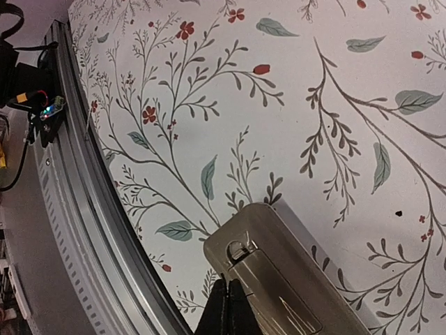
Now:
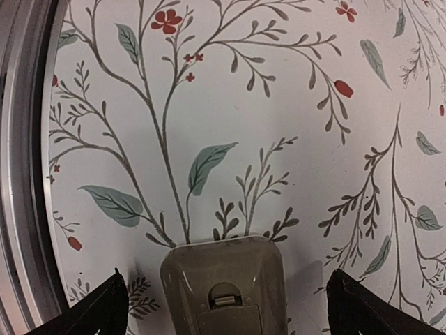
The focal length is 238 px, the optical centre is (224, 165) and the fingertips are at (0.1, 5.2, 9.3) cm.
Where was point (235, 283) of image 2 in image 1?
[237, 239]
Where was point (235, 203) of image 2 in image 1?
[235, 191]
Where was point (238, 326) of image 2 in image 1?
[254, 268]
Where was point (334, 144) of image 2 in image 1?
[276, 110]
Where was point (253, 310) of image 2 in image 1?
[258, 253]
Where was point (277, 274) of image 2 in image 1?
[267, 221]
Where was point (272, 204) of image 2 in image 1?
[257, 177]
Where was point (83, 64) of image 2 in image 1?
[125, 166]
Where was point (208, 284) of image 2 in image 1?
[223, 249]
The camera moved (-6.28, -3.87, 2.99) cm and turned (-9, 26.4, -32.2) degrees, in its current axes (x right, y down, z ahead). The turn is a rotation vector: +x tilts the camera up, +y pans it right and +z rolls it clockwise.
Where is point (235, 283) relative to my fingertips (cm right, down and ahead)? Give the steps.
Same point in image 1: (237, 239)
Lens distortion: significant, but it mostly cancels in the depth
Corrected for the turn = (237, 239) rotated by (9, -26.4, 32.2) degrees = (93, 170)
Parallax in x = 93 - 235 = -142 px
Pixels from centre = 93 - 224 = -131 px
Depth = (focal length * move right - pixels from centre * move ahead) / parallax = (238 * (-6.28) - (-131) * 2.99) / (-142) = (-1494.64 - (-391.69)) / (-142) = -1102.95 / (-142) = 7.8 cm
Right of the camera ~ 0.4 cm
Down from the camera ~ 4.2 cm
Offset = (right, down, depth) - fingertips = (0.4, 4.2, 7.8) - (0.1, 5.2, 9.3) = (0.3, -1.0, -1.5) cm
Between the fingers? maybe
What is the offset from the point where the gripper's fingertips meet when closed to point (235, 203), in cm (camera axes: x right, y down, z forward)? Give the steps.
Same point in image 1: (235, 191)
Lens distortion: small
Corrected for the turn = (235, 191) rotated by (9, -26.4, 32.2) degrees = (119, 125)
Parallax in x = 119 - 235 = -116 px
Pixels from centre = 119 - 224 = -105 px
Depth = (focal length * move right - pixels from centre * move ahead) / parallax = (238 * (-6.28) - (-105) * 2.99) / (-116) = (-1494.64 - (-313.95)) / (-116) = -1180.69 / (-116) = 10.2 cm
Right of the camera = (x - centre x) * depth / focal length = (235 - 224) * 10.2 / 238 = 0.5 cm
Down from the camera = (y - centre y) * depth / focal length = (203 - 165) * 10.2 / 238 = 1.6 cm
Offset = (right, down, depth) - fingertips = (0.5, 1.6, 10.2) - (0.1, 5.2, 9.3) = (0.4, -3.6, 0.9) cm
Between the fingers? no
